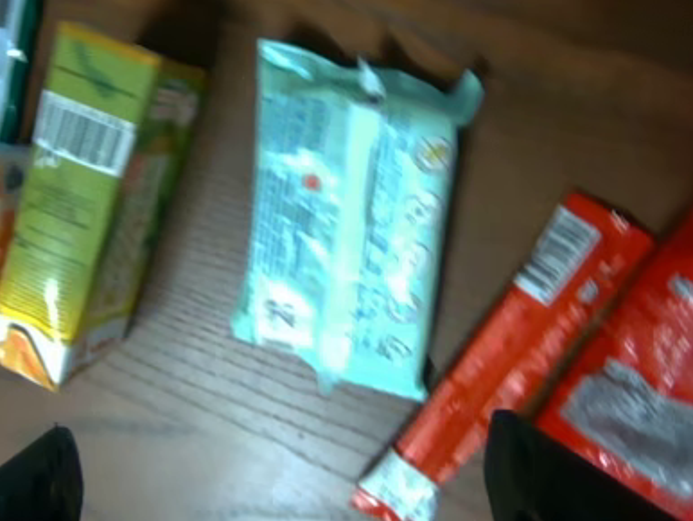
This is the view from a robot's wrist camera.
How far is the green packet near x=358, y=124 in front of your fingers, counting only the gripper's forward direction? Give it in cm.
13.4cm.
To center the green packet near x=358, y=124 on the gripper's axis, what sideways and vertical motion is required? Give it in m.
Right: 0.031m, then up: 0.028m.
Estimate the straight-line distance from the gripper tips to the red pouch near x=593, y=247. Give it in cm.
16.7cm.
